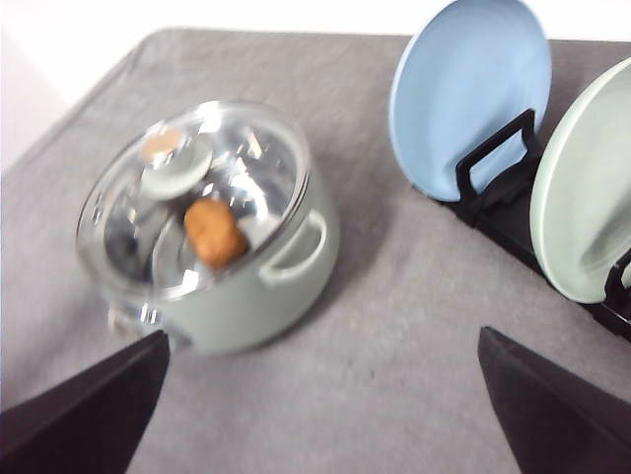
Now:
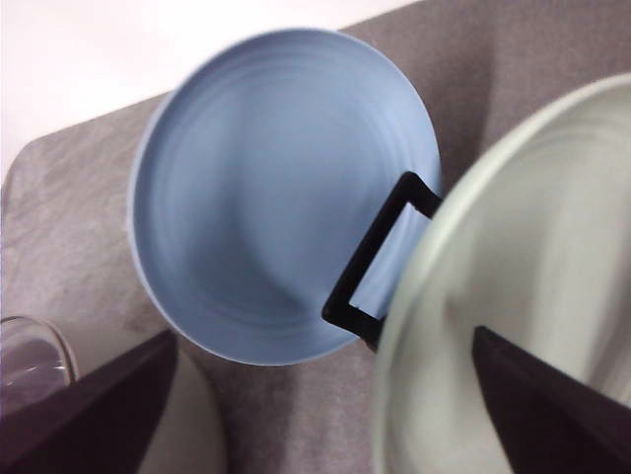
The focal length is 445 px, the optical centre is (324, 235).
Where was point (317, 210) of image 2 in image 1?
[467, 113]
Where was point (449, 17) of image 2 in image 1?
[557, 55]
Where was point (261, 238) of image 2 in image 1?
[435, 111]
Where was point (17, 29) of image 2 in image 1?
out of view
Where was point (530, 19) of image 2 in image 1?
hidden
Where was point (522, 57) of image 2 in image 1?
hidden
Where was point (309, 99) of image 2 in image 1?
[497, 44]
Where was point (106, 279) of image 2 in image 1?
hidden
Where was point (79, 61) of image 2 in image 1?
out of view
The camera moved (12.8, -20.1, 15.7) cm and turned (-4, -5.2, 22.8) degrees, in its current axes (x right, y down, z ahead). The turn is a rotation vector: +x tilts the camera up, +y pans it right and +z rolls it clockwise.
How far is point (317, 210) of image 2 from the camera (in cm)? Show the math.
In image 1: (467, 113)
Lens distortion: small
With the camera's turn undone = (467, 113) rotated by (4, 5.2, -22.8) degrees = (447, 18)
Disparity in y = 18 − 210 = -192 px
Pixels from centre = 18 − 235 = -217 px
Depth = (focal length × move down − pixels from centre × move ahead) ÷ disparity = (445 × (-20.1) − (-217) × 15.7) ÷ (-192) = (-8944.5 − (-3406.9)) ÷ (-192) = -5537.6 ÷ (-192) = 28.8 cm
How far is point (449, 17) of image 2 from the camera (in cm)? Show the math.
In image 1: (557, 55)
Lens distortion: small
With the camera's turn undone = (557, 55) rotated by (4, 5.2, -22.8) degrees = (516, -83)
Disparity in y = -83 − 17 = -100 px
Pixels from centre = -83 − 235 = -318 px
Depth = (focal length × move down − pixels from centre × move ahead) ÷ disparity = (445 × (-20.1) − (-318) × 15.7) ÷ (-100) = (-8944.5 − (-4992.6)) ÷ (-100) = -3951.9 ÷ (-100) = 39.5 cm
